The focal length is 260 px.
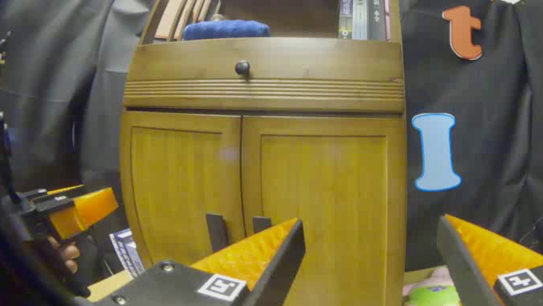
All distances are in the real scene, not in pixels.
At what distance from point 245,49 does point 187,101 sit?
14.6cm

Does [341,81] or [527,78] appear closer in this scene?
[341,81]

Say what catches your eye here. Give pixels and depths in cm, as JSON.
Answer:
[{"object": "wooden shoe cabinet", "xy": [262, 85], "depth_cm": 42.1}, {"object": "small plush toy", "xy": [432, 296], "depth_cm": 47.9}]

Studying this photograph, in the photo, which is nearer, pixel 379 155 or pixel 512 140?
pixel 379 155

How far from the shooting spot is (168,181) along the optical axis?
0.460 metres

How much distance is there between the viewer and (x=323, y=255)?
41.6 centimetres

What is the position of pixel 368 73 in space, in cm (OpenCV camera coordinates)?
(16.2, -15.5, 39.5)

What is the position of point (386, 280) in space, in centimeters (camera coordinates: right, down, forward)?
(18.5, 28.6, 40.0)

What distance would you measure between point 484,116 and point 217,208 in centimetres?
94.4

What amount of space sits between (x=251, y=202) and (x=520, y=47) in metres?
1.265

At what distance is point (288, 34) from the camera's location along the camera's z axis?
2.647ft

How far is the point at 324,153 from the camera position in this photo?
0.408 m

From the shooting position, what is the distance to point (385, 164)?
39.0 centimetres

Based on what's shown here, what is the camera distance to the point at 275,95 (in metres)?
0.417

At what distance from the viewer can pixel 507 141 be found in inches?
26.75

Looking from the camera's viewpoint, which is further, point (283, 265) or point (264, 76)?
point (264, 76)

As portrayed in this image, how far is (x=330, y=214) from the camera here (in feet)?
1.344

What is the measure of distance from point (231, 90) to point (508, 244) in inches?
16.91
